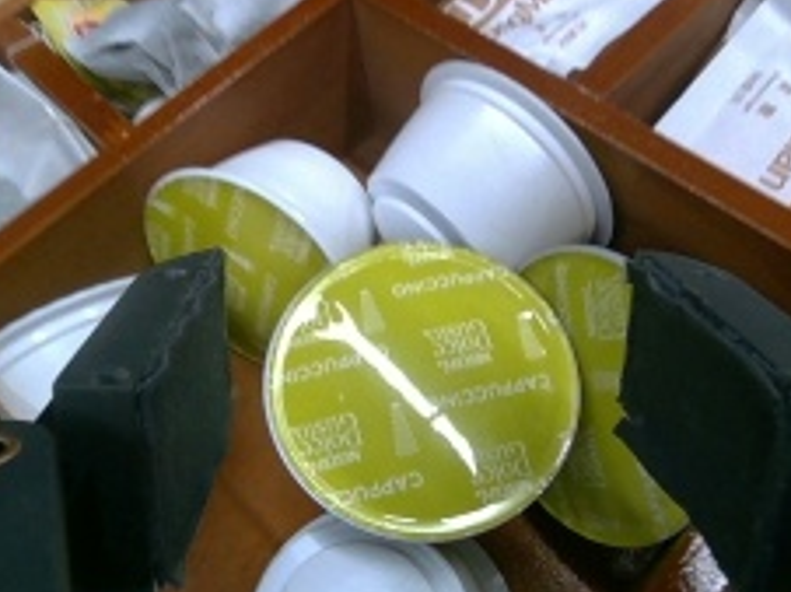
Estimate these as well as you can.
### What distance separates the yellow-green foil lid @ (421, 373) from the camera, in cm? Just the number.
12.7

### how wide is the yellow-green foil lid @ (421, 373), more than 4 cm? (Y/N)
Y.

